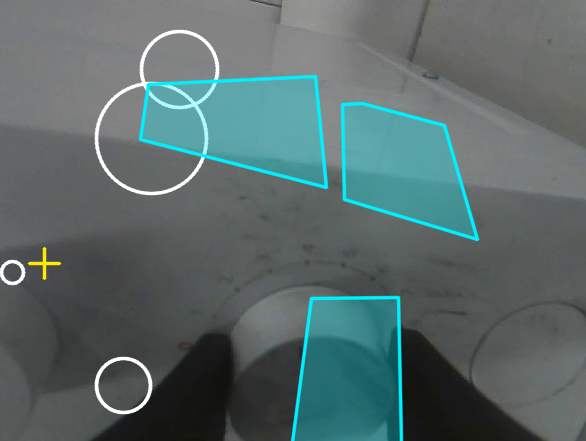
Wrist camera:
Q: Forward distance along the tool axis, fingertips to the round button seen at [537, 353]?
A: 1.7 cm
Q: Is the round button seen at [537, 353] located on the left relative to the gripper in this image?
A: no
